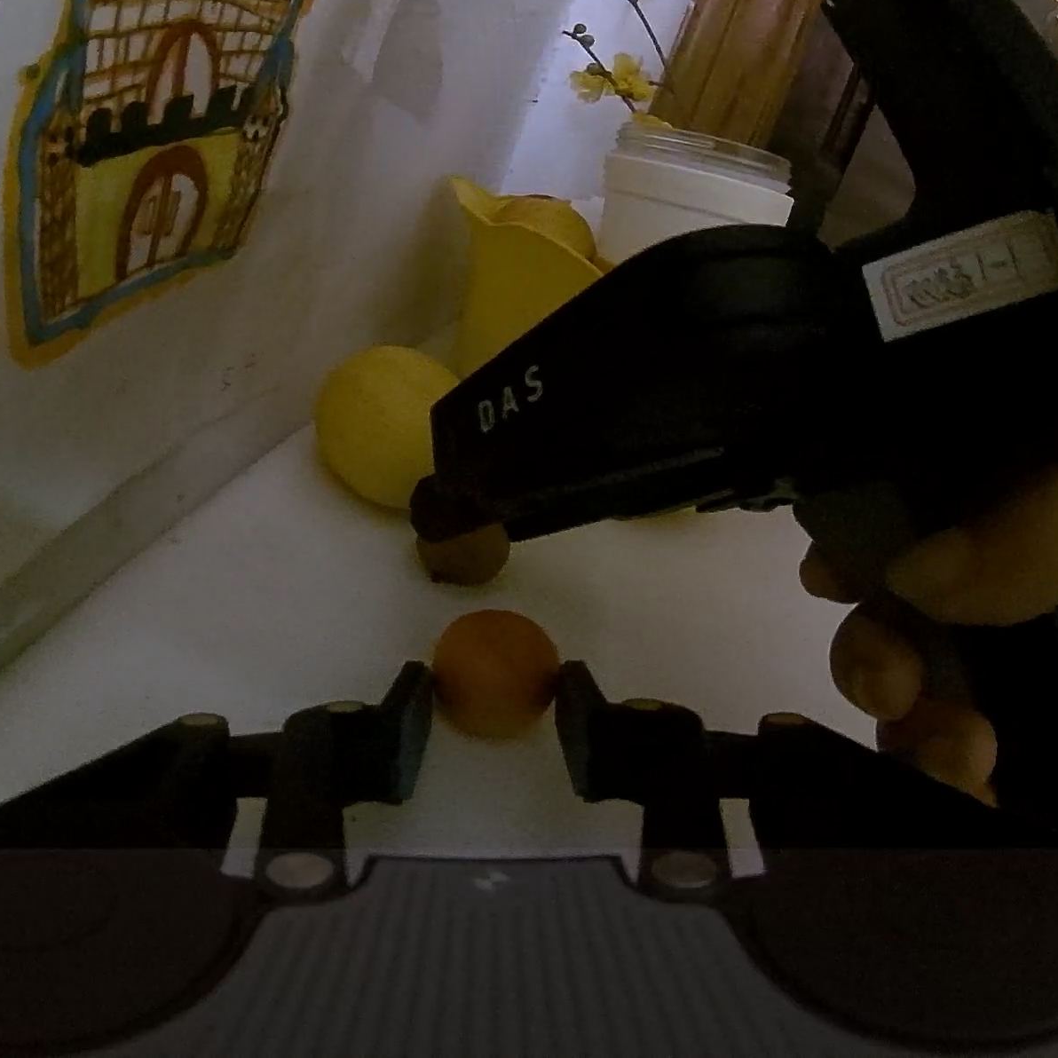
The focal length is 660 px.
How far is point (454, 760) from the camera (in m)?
0.16
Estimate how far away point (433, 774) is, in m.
0.15
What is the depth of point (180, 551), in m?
0.18
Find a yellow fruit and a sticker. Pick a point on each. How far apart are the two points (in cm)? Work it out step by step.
Yellow fruit: pixel (375, 402), depth ≈ 21.1 cm
Sticker: pixel (1001, 262), depth ≈ 6.0 cm
Difference in the image plane ≈ 10.3 cm
Depth difference = 21.1 - 6.0 = 15.1 cm
Total distance = √(difference in the image plane² + depth difference²) = √(10.3² + 15.1²) = 18.3 cm
